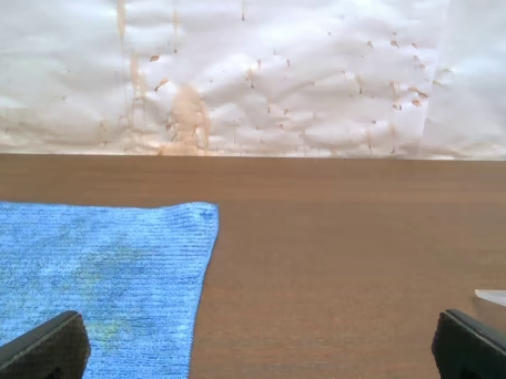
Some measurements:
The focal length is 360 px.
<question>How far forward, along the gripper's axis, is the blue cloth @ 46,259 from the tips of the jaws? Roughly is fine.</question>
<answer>approx. 23 centimeters</answer>
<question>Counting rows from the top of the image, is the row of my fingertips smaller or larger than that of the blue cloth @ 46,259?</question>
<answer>larger</answer>
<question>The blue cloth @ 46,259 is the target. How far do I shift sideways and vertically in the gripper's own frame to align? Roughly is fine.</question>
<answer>23 centimeters to the left; 15 centimeters down</answer>
